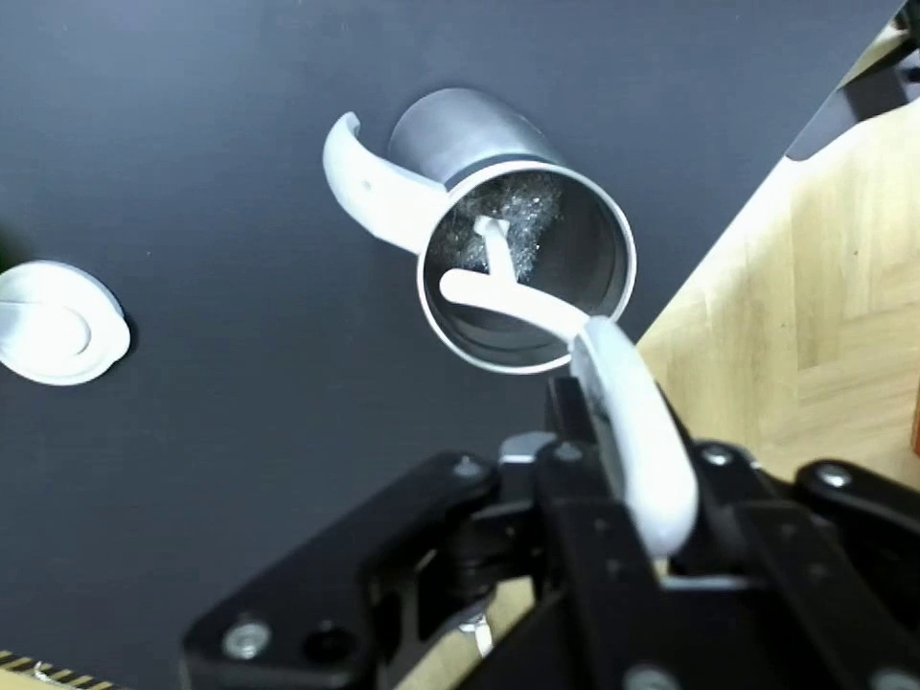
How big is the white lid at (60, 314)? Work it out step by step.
Physical size: about 8.7 cm
Opposite edges: (8, 367), (96, 280)
Size in the image = sqrt((96 - 8)^2 + (367 - 280)^2) = 124 px
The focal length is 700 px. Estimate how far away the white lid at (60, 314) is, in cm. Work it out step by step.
Distance = focal length * physical size / size in the image = 700 * 8.7 / 124 = 49.1 cm
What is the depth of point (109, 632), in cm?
59.4
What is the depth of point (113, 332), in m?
0.48
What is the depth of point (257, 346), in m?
0.51
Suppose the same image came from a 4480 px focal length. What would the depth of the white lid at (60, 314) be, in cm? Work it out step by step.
Distance = focal length * physical size / size in the image = 4480 * 8.7 / 124 = 314.3 cm
